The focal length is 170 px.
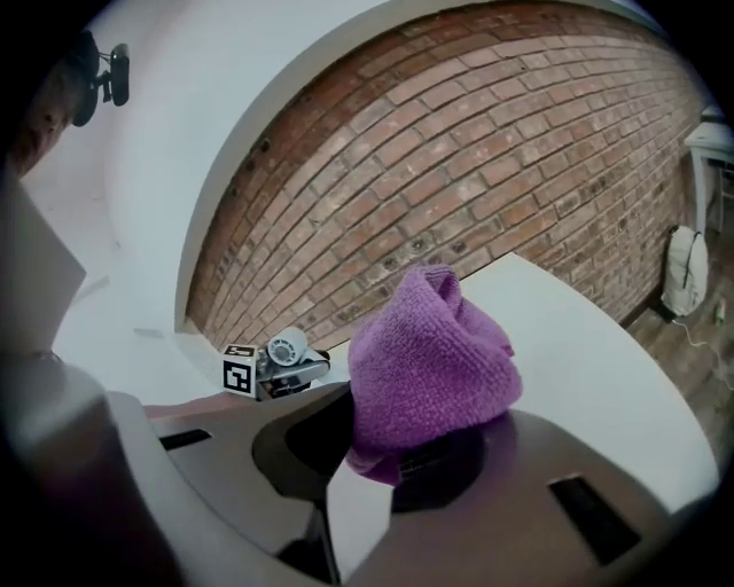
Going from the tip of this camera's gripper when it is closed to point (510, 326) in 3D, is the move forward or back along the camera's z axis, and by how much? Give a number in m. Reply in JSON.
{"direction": "forward", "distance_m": 0.152}

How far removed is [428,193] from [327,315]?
19.61 inches

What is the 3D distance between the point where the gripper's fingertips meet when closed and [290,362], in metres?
0.24

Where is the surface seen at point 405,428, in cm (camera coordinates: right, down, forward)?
(1.5, 5.8, 6.4)

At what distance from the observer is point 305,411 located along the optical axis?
6.4 cm

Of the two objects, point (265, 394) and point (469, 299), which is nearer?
point (265, 394)

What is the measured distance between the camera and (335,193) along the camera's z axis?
420mm

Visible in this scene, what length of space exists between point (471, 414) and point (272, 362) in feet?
1.11

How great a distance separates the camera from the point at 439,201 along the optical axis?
1.265ft

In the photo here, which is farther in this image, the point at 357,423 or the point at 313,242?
the point at 313,242

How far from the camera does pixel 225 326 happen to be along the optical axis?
796mm

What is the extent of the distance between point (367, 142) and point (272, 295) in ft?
1.96

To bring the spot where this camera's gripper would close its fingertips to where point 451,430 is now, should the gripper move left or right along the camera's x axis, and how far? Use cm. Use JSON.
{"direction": "right", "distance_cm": 3.9}

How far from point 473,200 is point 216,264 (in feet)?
3.20

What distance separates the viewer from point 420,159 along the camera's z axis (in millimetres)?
349

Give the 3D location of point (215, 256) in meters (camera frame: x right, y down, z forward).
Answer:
(-0.674, -0.174, 0.589)

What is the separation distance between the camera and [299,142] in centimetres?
36.4

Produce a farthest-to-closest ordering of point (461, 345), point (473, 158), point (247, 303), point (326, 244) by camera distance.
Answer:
point (247, 303) → point (326, 244) → point (473, 158) → point (461, 345)

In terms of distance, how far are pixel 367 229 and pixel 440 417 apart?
457mm

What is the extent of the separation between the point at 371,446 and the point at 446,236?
465 millimetres

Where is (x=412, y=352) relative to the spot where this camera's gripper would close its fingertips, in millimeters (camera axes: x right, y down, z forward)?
(24, -29, -36)

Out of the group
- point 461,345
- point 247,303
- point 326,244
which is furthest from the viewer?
point 247,303

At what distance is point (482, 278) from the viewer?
1.344 ft

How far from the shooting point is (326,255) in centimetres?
50.7

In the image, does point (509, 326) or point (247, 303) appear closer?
point (509, 326)

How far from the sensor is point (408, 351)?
0.236 feet

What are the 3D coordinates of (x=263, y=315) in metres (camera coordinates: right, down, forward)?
(-0.472, 0.085, 0.684)
